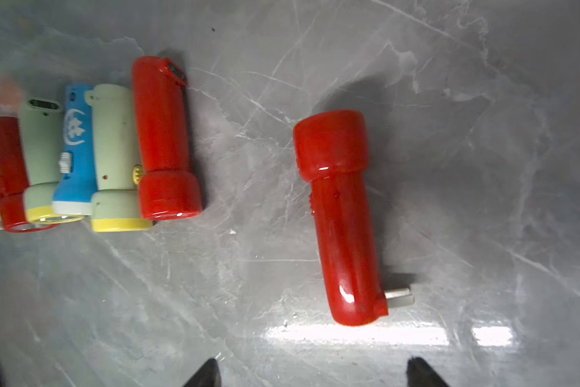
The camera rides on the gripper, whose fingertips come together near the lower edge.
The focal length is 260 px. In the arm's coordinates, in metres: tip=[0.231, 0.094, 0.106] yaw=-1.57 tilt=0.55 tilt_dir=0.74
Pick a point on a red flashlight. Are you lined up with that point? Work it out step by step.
Red flashlight: at (341, 224)
Spot straight below the gripper: (350, 309)
Offset right in the picture: about -0.007 m
Offset up in the picture: about 0.047 m
Picture right, in the arm's axes = (cos(yaw), sin(yaw)) = (cos(-1.57), sin(-1.57)) = (0.001, -1.000)
Picture up, in the arm's axes = (-sin(yaw), cos(yaw)) = (1.000, 0.001)
Move = offset right * picture right + offset up * picture up = -0.007 * (0.001, -1.000) + 0.047 * (1.000, 0.001) = (0.047, 0.007) m
Target = tip + move = (0.231, 0.094) + (0.047, 0.007) = (0.278, 0.101) m
Distance to move = sqrt(0.047^2 + 0.007^2) = 0.048 m
Lined up (within 0.02 m)? 0.048 >= 0.02, so no
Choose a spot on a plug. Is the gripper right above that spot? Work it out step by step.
Plug: at (400, 298)
Spot straight below the gripper: (350, 309)
Offset right in the picture: about 0.026 m
Offset up in the picture: about 0.000 m
Picture right, in the arm's axes = (cos(yaw), sin(yaw)) = (cos(-1.57), sin(-1.57)) = (0.001, -1.000)
Picture up, in the arm's axes = (-sin(yaw), cos(yaw)) = (1.000, 0.001)
Move = offset right * picture right + offset up * picture up = 0.026 * (0.001, -1.000) + 0.000 * (1.000, 0.001) = (0.000, -0.026) m
Target = tip + move = (0.231, 0.094) + (0.000, -0.026) = (0.231, 0.068) m
Distance to move = sqrt(0.000^2 + (-0.026)^2) = 0.026 m
Lined up (within 0.02 m)? 0.026 >= 0.02, so no
